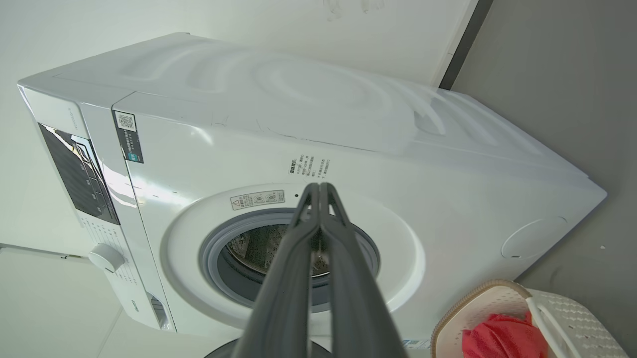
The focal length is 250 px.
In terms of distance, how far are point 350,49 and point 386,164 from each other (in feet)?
2.09

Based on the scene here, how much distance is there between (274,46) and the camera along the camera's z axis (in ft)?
2.62

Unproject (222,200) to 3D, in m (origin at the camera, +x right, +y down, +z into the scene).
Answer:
(-0.143, 0.036, 0.370)

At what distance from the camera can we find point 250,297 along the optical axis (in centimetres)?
55.4

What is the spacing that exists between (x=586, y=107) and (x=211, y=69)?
2.305 ft

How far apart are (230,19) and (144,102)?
24.32 inches

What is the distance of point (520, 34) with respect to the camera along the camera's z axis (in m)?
0.60

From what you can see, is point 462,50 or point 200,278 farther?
point 462,50

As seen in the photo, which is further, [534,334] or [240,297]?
[240,297]

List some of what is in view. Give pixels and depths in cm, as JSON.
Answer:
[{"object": "basket", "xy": [477, 303], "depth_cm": 46.1}, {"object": "clothes", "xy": [502, 338], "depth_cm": 41.9}]

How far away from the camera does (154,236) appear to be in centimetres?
39.0

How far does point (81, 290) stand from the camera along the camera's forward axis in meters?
1.04

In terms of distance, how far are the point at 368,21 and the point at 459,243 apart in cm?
69.9

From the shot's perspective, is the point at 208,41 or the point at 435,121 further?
the point at 208,41

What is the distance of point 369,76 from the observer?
724mm

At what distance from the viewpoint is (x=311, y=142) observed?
11.74 inches

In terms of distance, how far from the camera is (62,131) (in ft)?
0.95

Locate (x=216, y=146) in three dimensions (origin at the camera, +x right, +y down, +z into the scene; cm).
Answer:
(-12.2, -3.6, 29.6)
